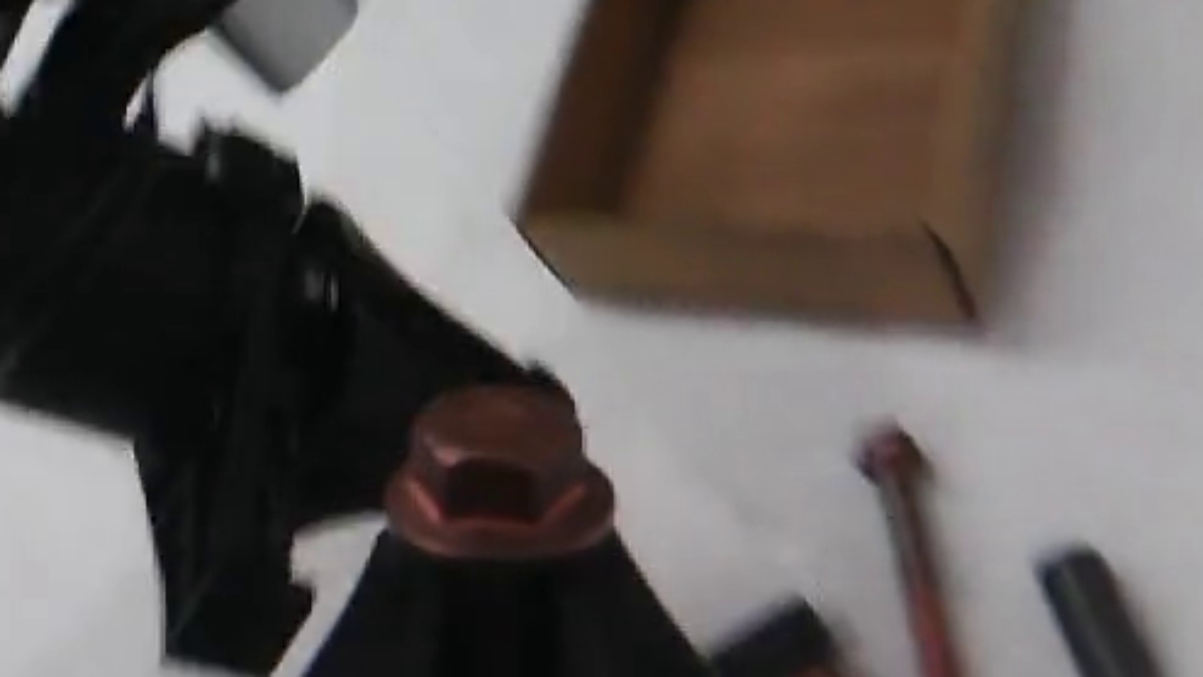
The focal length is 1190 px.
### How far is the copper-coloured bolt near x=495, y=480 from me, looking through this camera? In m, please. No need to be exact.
0.10 metres

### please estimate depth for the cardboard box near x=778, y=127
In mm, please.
427 millimetres

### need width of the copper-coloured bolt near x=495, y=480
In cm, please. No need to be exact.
2 centimetres

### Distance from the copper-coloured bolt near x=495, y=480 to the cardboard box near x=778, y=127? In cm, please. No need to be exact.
35 centimetres

